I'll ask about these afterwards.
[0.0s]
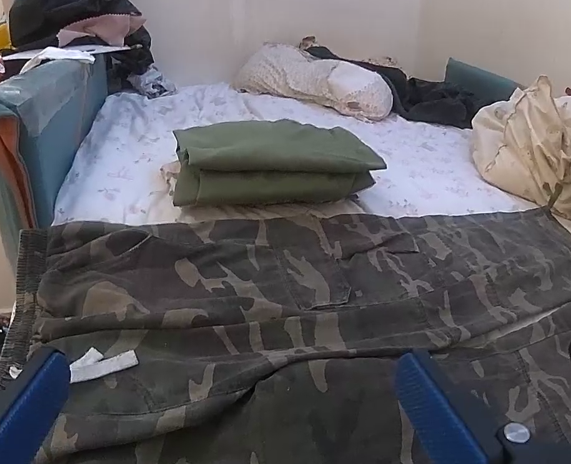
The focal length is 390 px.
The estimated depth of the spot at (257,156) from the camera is 50.8 centimeters.
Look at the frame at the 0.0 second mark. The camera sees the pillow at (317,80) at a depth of 126.1 centimeters.
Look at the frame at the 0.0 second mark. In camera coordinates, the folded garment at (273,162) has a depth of 51.2 centimeters.
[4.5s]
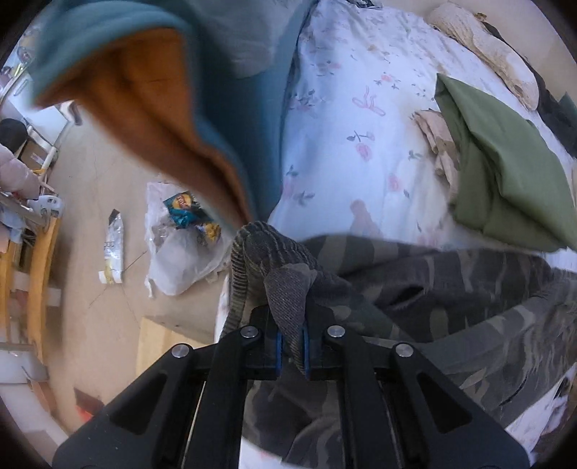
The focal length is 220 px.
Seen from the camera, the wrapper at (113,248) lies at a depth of 61.6 centimeters.
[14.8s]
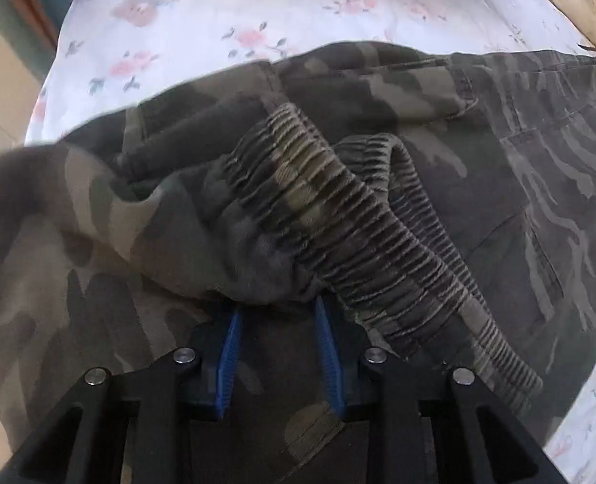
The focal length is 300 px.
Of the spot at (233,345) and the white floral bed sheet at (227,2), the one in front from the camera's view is the spot at (233,345).
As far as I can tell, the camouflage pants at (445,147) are 16.2 centimeters from the camera.
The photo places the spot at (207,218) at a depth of 10.6 centimeters.
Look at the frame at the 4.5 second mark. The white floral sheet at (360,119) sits 21.9 centimeters from the camera.
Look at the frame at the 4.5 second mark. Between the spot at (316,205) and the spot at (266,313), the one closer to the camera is the spot at (266,313).
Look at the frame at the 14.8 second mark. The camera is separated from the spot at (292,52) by 17.0 centimeters.
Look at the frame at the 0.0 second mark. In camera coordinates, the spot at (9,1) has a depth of 71.3 centimeters.
